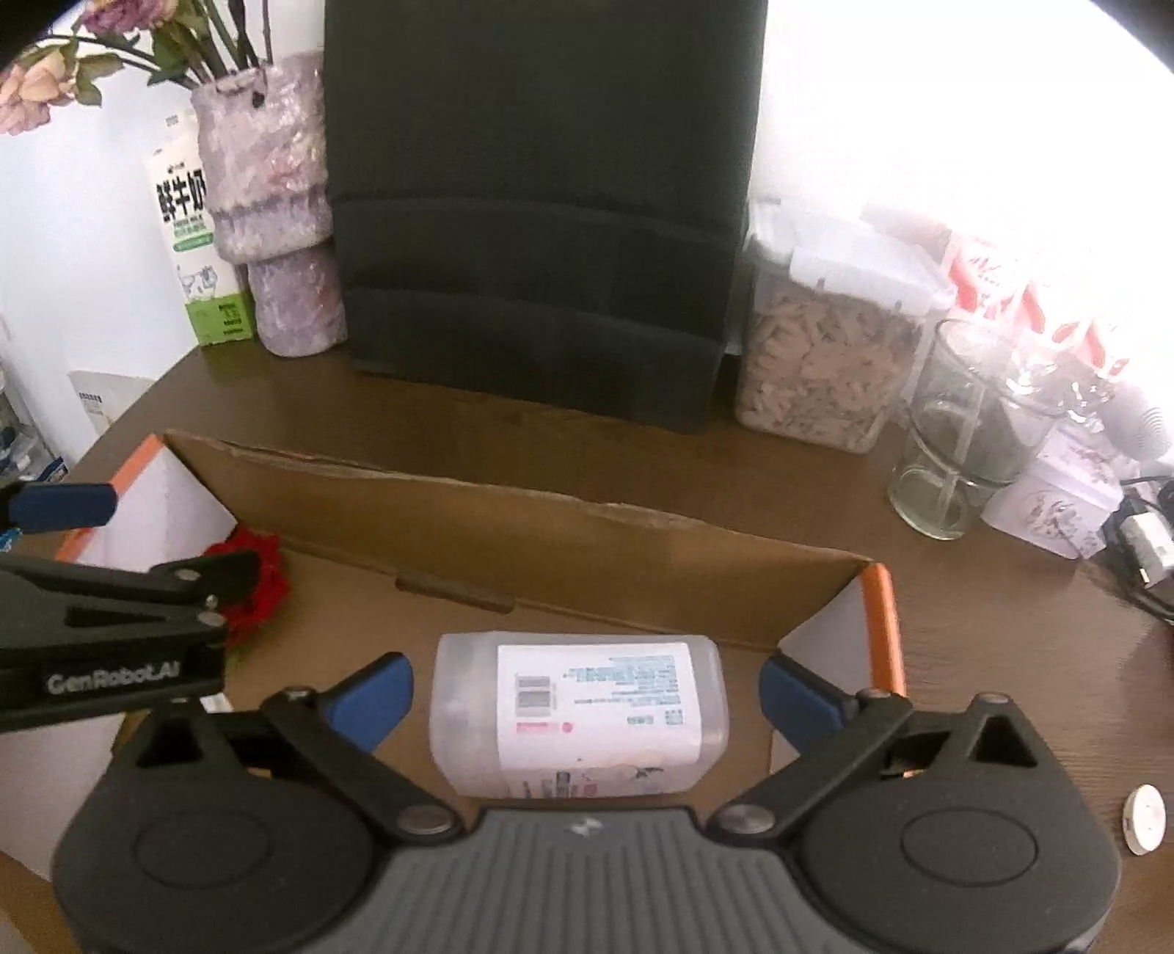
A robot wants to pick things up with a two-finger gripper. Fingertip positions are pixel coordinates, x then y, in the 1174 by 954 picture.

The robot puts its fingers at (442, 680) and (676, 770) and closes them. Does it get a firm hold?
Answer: No

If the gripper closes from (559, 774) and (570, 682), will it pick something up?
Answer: No

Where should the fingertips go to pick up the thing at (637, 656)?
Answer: [[562, 842], [568, 627]]

